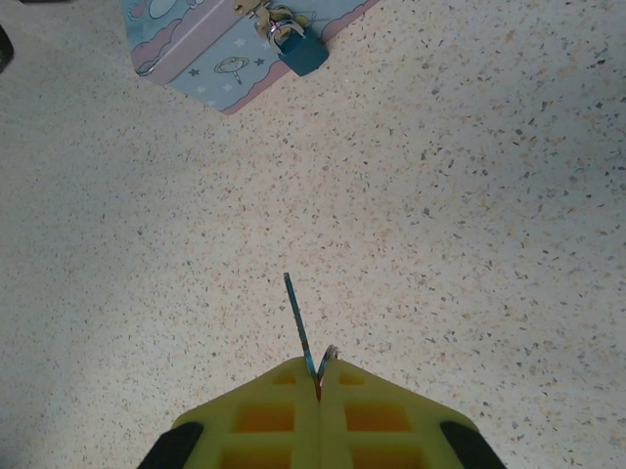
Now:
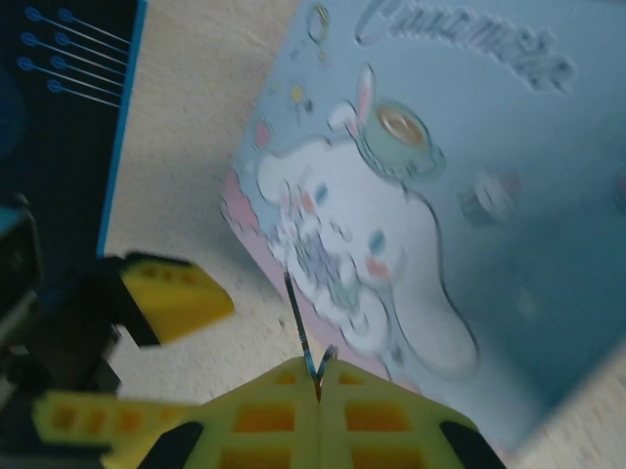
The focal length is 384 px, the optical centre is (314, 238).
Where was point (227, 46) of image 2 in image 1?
[75, 36]
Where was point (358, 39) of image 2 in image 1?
out of view
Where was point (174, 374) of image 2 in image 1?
[49, 327]
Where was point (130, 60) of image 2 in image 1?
out of view
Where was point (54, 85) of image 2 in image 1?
out of view
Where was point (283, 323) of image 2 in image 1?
[140, 232]
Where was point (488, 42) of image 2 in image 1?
out of view
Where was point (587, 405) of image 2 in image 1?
[312, 188]
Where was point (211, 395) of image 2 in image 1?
[86, 322]
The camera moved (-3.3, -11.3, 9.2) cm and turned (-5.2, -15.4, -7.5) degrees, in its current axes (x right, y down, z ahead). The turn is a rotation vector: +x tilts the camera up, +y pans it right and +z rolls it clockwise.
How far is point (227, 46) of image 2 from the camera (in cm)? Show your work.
Match in image 1: (75, 36)
Lens distortion: small
With the camera's turn undone = (75, 36) rotated by (5.2, 15.4, 7.5) degrees = (219, -7)
Parallax in y = -7 - 46 = -53 px
Pixels from centre = -7 - 238 = -245 px
Depth = (focal length * move down - pixels from centre * move ahead) / parallax = (384 * (-11.3) - (-245) * 9.2) / (-53) = (-4339.2 - (-2254)) / (-53) = -2085.2 / (-53) = 39.3 cm
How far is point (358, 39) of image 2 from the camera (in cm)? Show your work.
Match in image 1: out of view, so can't triangulate
Estimated depth ≈ 14.5 cm
